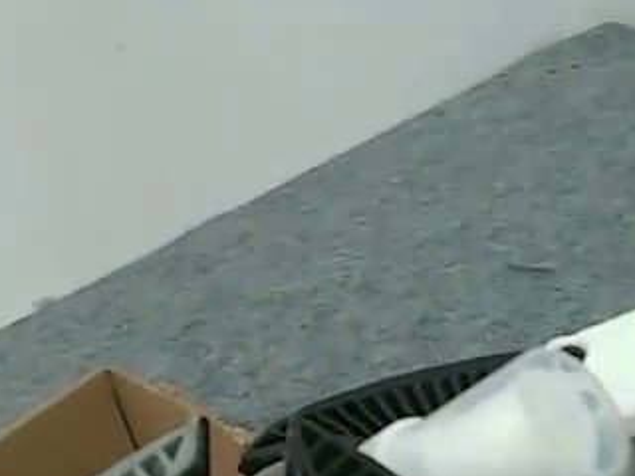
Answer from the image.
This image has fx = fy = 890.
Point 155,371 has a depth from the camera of 46.9 centimeters.
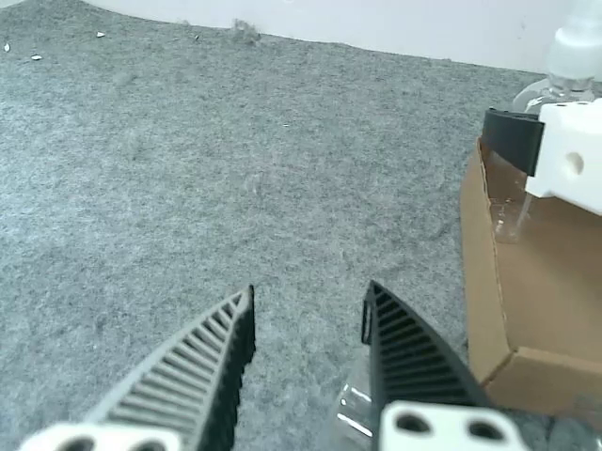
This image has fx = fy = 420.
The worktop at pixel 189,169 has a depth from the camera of 33.5 centimeters.
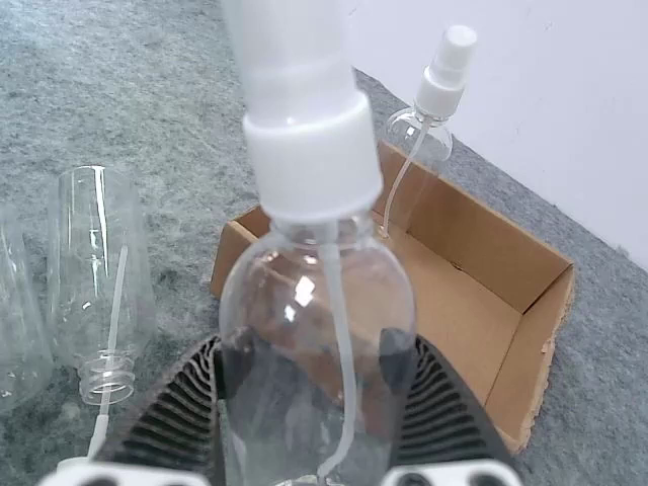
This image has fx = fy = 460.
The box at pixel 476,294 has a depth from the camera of 32.8 centimeters.
